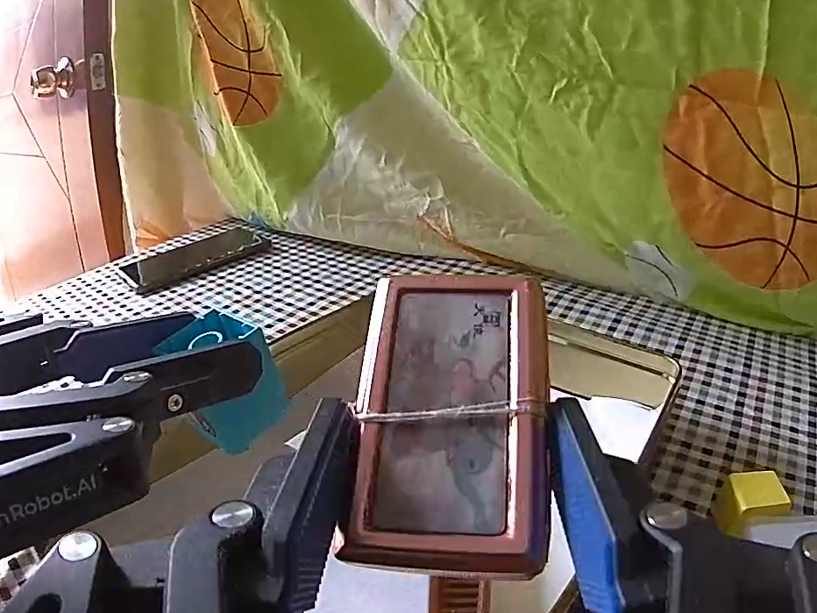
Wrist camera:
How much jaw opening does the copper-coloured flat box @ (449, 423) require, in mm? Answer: 40 mm
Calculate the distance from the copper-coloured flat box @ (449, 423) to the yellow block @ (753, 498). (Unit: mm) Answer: 186 mm
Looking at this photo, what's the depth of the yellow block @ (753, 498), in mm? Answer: 205 mm
